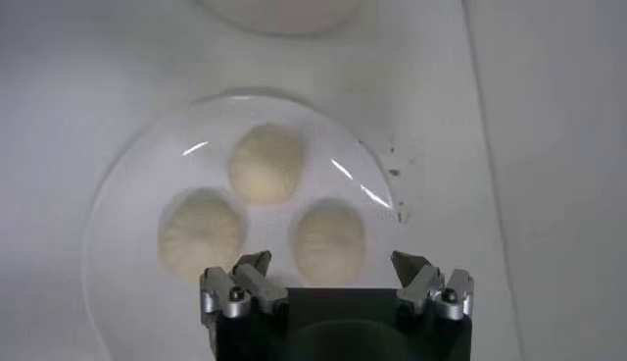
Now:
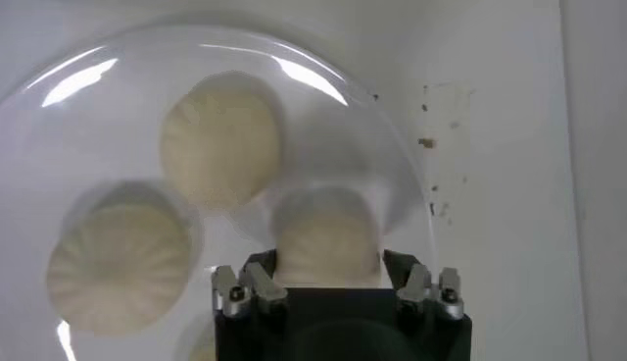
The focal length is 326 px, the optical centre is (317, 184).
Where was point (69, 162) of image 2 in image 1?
[169, 173]
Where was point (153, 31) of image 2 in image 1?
[227, 98]
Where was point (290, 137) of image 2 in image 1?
[306, 164]
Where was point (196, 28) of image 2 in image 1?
[252, 97]
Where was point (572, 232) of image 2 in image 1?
[498, 238]
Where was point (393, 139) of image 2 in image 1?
[372, 168]
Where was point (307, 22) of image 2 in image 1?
[317, 94]
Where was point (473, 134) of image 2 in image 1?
[425, 168]
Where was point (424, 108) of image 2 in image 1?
[392, 150]
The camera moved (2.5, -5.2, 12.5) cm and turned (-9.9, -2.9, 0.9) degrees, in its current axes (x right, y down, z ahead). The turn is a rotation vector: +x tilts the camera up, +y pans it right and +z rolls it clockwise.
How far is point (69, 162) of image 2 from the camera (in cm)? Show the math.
Same point in image 1: (169, 173)
Lens distortion: small
With the camera's turn undone = (169, 173) rotated by (9.9, 2.9, -0.9) degrees = (185, 119)
Parallax in x = 185 − 69 = 116 px
Pixels from centre = 185 − 317 = -132 px
Depth = (focal length × move right − pixels from centre × move ahead) ÷ parallax = (326 × 2.5 − (-132) × 12.5) ÷ 116 = (815 − (-1650)) ÷ 116 = 2465 ÷ 116 = 21.2 cm
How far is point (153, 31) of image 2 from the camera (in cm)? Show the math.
Same point in image 1: (227, 98)
Lens distortion: small
With the camera's turn undone = (227, 98) rotated by (9.9, 2.9, -0.9) degrees = (238, 37)
Parallax in x = 238 − 153 = 85 px
Pixels from centre = 238 − 317 = -79 px
Depth = (focal length × move right − pixels from centre × move ahead) ÷ parallax = (326 × 2.5 − (-79) × 12.5) ÷ 85 = (815 − (-987.5)) ÷ 85 = 1802.5 ÷ 85 = 21.2 cm
